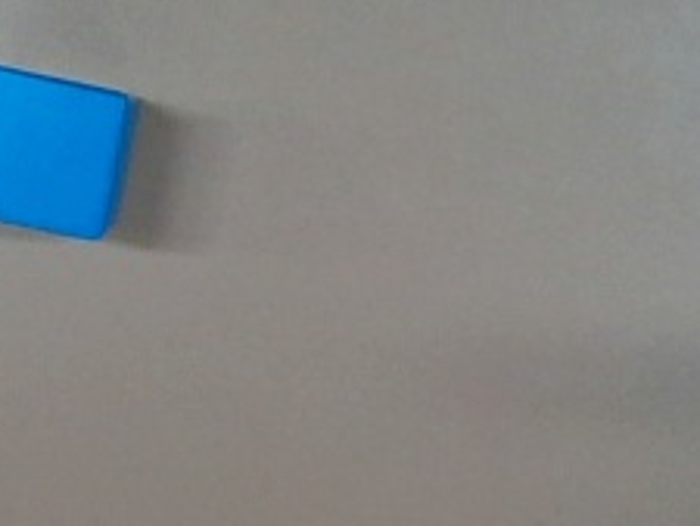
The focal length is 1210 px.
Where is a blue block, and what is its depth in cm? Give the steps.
Position in the image: (48, 138)
Edge pixels: (30, 225), (59, 78)
Apparent size = √((59 − 30)² + (225 − 78)²) = 150 px
Actual size ≈ 4.8 cm
Distance from the camera = focal length × actual size / apparent size = 1210 × 4.8 / 150 = 38.7 cm
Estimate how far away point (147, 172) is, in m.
0.441
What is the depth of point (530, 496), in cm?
47.6
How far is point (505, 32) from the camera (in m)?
0.430
